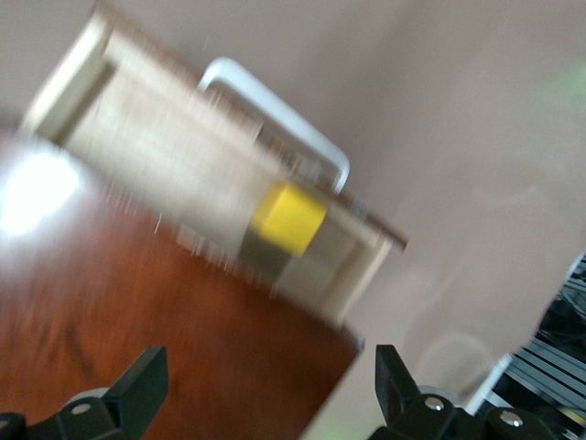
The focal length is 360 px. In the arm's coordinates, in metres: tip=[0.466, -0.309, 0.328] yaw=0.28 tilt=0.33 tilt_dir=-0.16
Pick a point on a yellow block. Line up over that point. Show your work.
Yellow block: pixel (287, 219)
Where the gripper would land: (233, 267)
Error right in the picture ≈ 0.066 m
Error up in the picture ≈ 0.020 m
Picture right, in the arm's axes = (cos(yaw), sin(yaw)) = (cos(0.28), sin(0.28)) = (0.961, 0.276)
Picture up, in the arm's axes = (-sin(yaw), cos(yaw)) = (-0.276, 0.961)
Move = error right × picture right + error up × picture up = 0.066 × (0.961, 0.276) + 0.020 × (-0.276, 0.961) = (0.058, 0.037) m
New position = tip + move = (0.466, -0.309) + (0.058, 0.037) = (0.524, -0.272) m
Distance to move = √(0.058² + 0.037²) = 0.069 m
Lined up before the move (within 0.02 m)? 0.069 ≥ 0.02, so no
